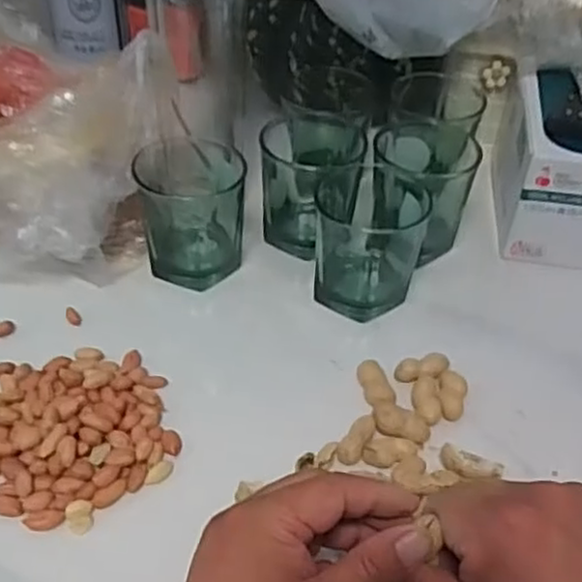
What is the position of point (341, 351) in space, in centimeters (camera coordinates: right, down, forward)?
(3.8, 4.7, 53.5)

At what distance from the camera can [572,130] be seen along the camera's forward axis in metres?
0.54

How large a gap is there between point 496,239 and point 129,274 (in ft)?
0.95

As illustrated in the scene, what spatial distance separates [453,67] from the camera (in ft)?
2.15

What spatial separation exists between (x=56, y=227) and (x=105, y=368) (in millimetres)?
105

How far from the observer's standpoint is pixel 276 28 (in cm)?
65.5

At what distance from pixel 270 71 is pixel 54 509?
1.446 ft

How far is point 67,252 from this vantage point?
1.623 feet

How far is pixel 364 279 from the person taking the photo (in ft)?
1.71

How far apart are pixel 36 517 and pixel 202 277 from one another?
0.744 feet

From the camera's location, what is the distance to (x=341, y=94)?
0.65 meters

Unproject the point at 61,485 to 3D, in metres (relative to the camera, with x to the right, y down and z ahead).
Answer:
(-0.128, 0.108, 0.379)

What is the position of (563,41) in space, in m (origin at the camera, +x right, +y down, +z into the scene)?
(0.203, -0.180, 0.589)

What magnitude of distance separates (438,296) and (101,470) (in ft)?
0.93

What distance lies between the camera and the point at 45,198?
1.614 ft

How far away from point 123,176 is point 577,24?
13.84 inches

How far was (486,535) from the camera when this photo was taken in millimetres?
263

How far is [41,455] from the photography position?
38.5 centimetres
